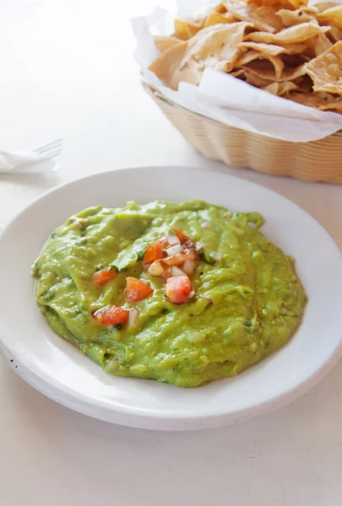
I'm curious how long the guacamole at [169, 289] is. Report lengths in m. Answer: Approximately 0.154 metres.
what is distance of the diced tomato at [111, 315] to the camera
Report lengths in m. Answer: Approximately 0.446 metres.
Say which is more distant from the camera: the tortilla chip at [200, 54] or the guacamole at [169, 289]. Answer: The tortilla chip.
